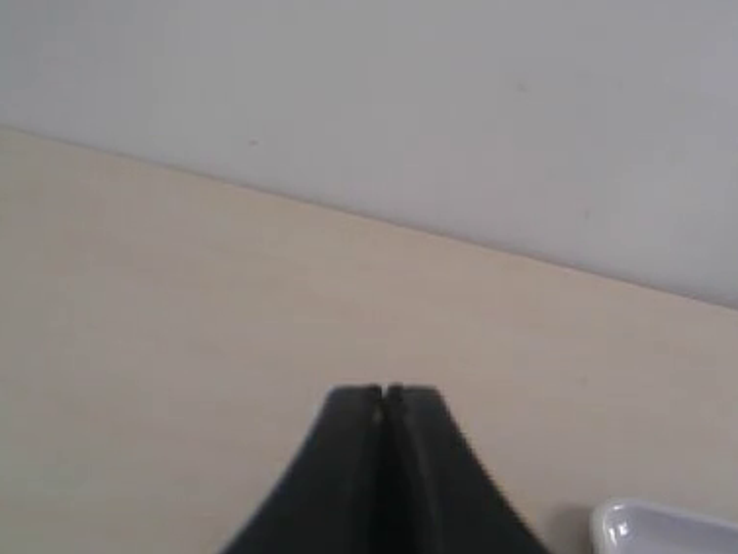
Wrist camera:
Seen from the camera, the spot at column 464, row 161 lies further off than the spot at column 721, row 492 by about 173 mm.
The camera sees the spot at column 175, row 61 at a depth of 659 mm.
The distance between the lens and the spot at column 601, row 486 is 504 mm.
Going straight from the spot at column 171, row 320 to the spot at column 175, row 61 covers 218 mm.
